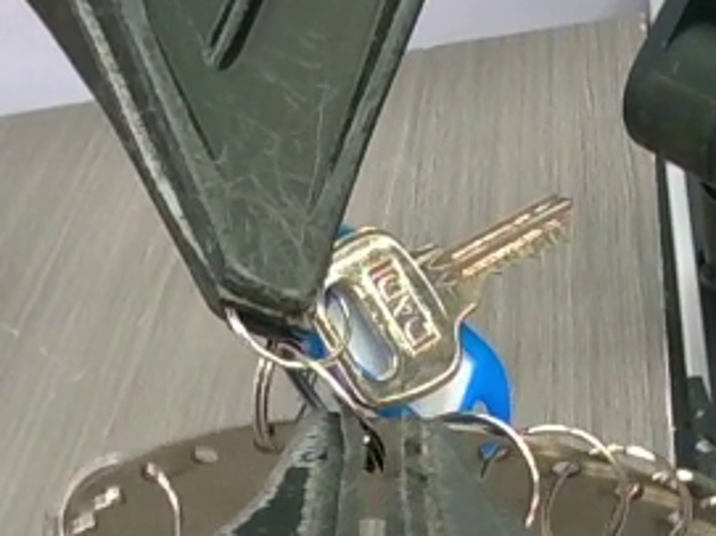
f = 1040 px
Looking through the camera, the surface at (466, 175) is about 61.3 cm away.
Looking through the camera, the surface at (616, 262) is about 52.5 cm away.
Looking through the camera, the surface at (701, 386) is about 45.2 cm away.
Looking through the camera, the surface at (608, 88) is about 63.5 cm away.
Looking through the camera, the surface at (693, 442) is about 43.5 cm away.
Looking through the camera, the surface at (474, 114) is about 65.6 cm away.
